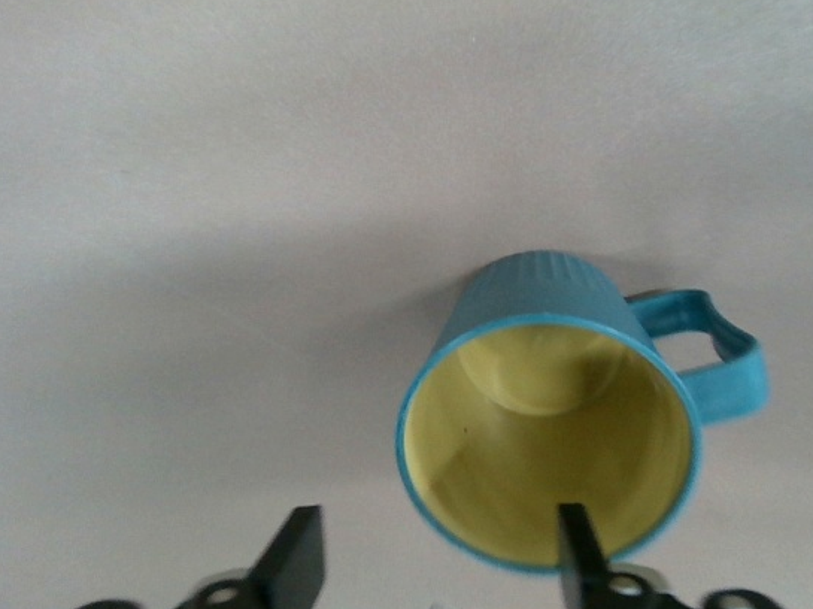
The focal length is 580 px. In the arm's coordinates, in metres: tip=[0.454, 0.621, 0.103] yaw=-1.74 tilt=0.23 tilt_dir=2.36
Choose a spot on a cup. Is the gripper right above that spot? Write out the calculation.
Cup: pixel (549, 406)
Going straight down, the gripper lands at: (449, 494)
Gap right in the picture ≈ 0.031 m
Gap up in the picture ≈ -0.003 m
Picture right, in the arm's axes = (cos(yaw), sin(yaw)) = (cos(-1.74), sin(-1.74)) = (-0.168, -0.986)
Picture up, in the arm's axes = (-sin(yaw), cos(yaw)) = (0.986, -0.168)
Move = gap right * picture right + gap up * picture up = 0.031 * (-0.168, -0.986) + (-0.003) * (0.986, -0.168) = (-0.008, -0.030) m
Target = tip + move = (0.454, 0.621) + (-0.008, -0.030) = (0.446, 0.591) m
Distance to move = sqrt((-0.008)^2 + (-0.030)^2) = 0.031 m
Lined up (within 0.02 m)? 0.031 >= 0.02, so no
